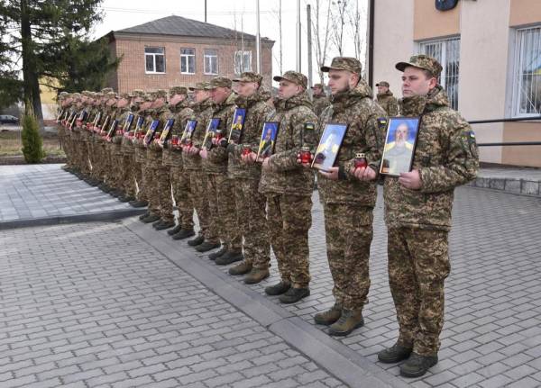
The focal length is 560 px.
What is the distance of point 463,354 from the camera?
13.8ft

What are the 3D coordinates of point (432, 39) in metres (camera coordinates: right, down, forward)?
(4.17, -4.00, 14.31)

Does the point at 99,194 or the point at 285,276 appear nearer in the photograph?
the point at 285,276

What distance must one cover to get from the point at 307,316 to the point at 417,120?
2.24 metres

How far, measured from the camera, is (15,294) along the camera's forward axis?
5973 millimetres

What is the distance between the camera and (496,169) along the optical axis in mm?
12750

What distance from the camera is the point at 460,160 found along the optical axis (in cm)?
362

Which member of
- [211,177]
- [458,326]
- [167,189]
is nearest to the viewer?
[458,326]

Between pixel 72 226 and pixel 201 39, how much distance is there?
31.6 metres

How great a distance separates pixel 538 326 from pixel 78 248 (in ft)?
19.6

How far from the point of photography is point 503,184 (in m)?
11.3

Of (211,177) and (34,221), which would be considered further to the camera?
(34,221)

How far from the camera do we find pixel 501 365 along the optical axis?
4.00 metres

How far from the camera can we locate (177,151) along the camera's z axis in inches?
322

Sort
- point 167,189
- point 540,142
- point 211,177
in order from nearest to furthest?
point 211,177 → point 167,189 → point 540,142

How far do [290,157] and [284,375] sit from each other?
2.00 m

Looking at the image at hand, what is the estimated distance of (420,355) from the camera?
12.8 feet

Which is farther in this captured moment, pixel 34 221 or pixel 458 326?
pixel 34 221

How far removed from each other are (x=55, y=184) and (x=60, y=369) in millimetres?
10800

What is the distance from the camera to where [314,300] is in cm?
550

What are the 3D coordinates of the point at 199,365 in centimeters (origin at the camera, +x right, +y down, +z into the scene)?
(-54, 130, 421)

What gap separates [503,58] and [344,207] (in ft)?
31.6

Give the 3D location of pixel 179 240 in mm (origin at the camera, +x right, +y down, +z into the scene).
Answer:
(-1324, 685, 8109)
